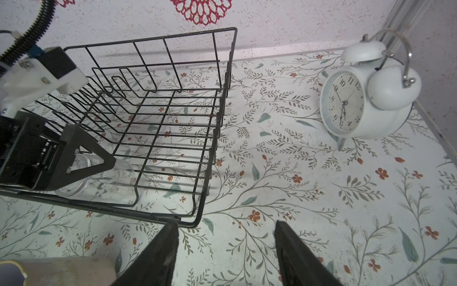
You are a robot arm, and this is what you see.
(1) Looking at the image, is the white twin-bell alarm clock at [358, 104] situated on the gripper's left or right?
Solution: Right
(2) Give the along-axis distance from the fingertip plane to the white twin-bell alarm clock at [358, 104].
Solution: 16.2 centimetres
(3) How far up or down in the gripper frame must the TCP shift to be aligned with the white twin-bell alarm clock at [358, 104]?
Solution: Up by 2.6 centimetres
